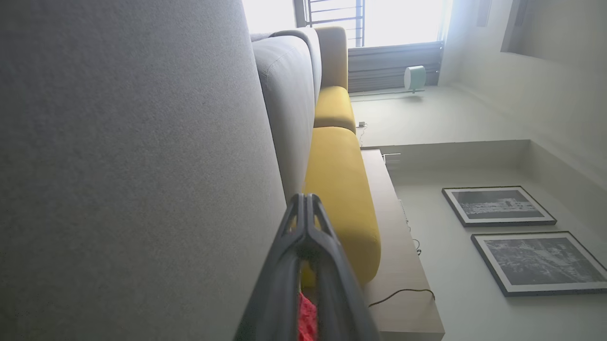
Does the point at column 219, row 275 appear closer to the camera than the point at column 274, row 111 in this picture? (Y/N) Y
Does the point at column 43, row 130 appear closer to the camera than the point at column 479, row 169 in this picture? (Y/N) Y
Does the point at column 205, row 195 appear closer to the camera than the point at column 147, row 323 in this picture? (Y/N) N
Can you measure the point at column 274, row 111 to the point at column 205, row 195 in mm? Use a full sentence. Measured point to point, the point at column 274, row 111 and the point at column 205, row 195 are 476 mm apart.
